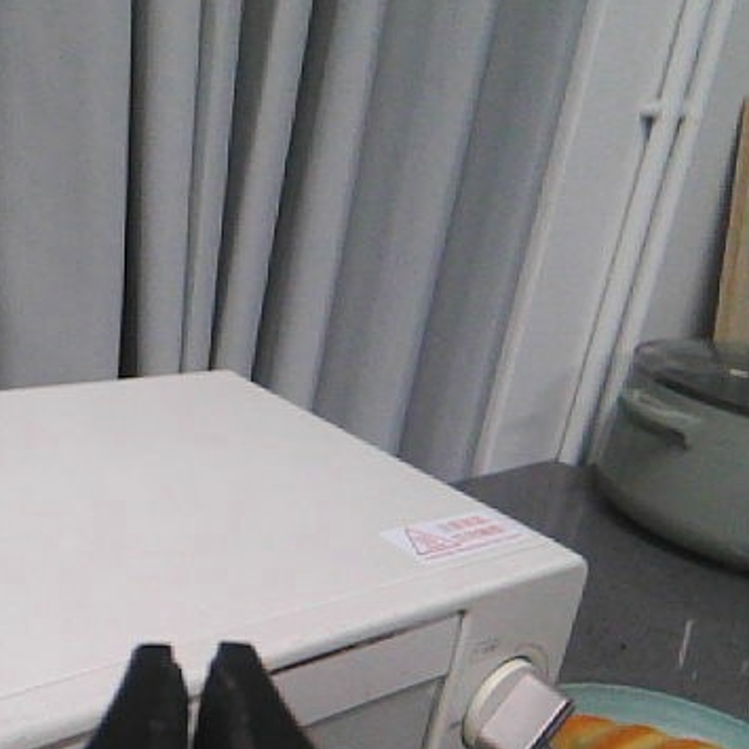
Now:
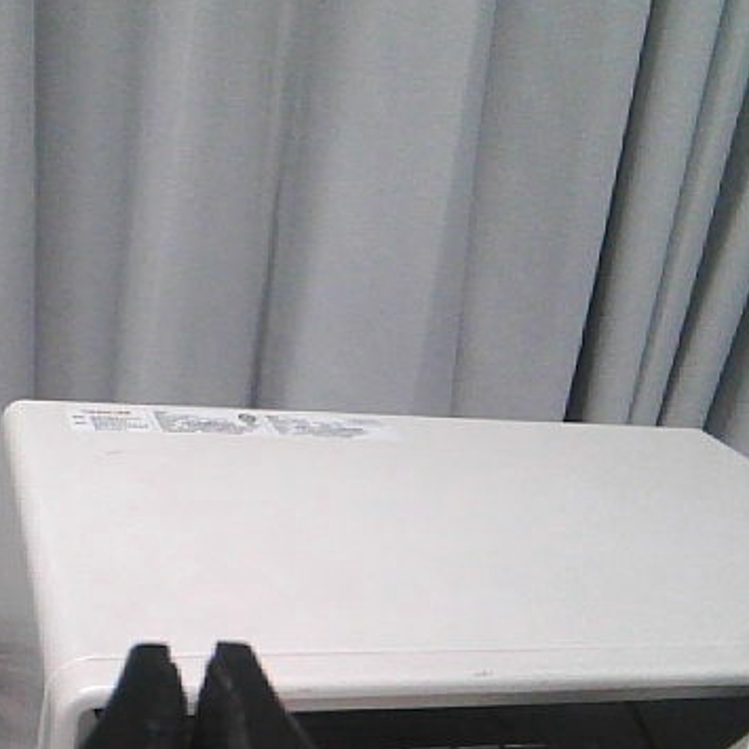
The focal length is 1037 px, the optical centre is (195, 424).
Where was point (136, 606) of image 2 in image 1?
out of view
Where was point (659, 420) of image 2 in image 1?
[212, 366]
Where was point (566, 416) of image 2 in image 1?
[121, 373]
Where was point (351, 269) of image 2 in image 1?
out of view
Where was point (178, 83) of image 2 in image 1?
out of view
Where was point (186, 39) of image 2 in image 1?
out of view
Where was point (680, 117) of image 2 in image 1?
[181, 45]
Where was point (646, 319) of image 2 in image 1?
[182, 263]
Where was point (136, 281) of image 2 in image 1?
out of view
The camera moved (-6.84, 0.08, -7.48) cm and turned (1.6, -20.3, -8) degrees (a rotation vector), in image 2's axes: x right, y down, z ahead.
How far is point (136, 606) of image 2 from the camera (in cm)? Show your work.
Match in image 1: out of view, so can't triangulate
Depth: about 30.6 cm
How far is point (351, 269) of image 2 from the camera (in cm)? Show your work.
Match in image 1: out of view, so can't triangulate
Depth: about 63.8 cm
